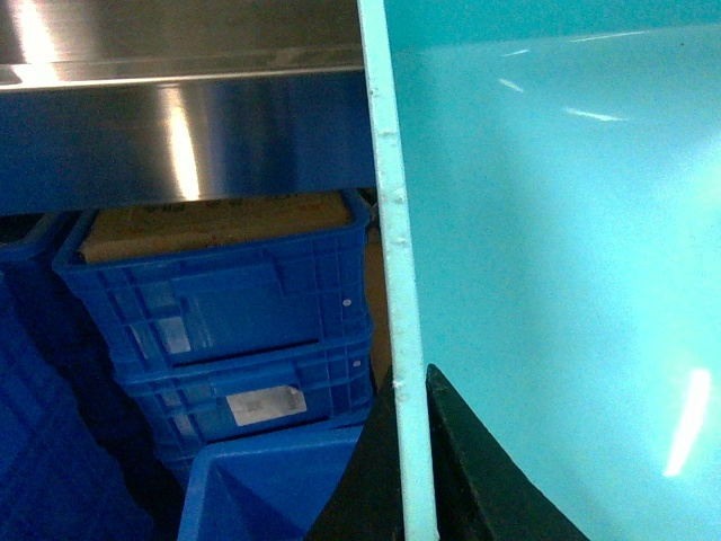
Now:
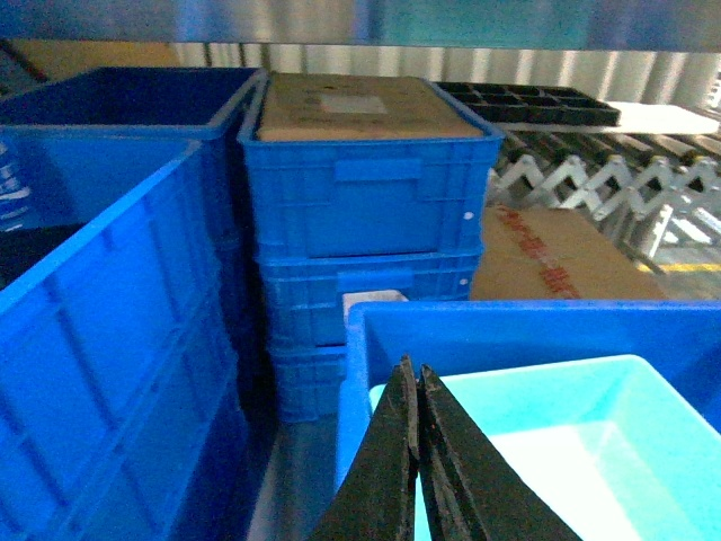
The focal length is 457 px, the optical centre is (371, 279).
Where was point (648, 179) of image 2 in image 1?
hidden
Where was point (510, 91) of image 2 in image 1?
hidden
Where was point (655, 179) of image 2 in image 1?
hidden
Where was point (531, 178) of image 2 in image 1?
hidden
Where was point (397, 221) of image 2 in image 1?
[266, 320]
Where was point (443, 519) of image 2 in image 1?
on the gripper
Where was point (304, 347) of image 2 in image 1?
[194, 445]
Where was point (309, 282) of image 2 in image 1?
[179, 390]
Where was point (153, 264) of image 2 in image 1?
out of view
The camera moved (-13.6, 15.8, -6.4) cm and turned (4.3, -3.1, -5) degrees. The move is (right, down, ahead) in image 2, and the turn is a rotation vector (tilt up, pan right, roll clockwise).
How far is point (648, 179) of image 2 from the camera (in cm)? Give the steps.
In image 1: hidden, so can't triangulate
Estimated depth ~ 113.4 cm
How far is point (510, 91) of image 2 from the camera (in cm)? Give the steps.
In image 1: hidden, so can't triangulate
Estimated depth ~ 137.0 cm
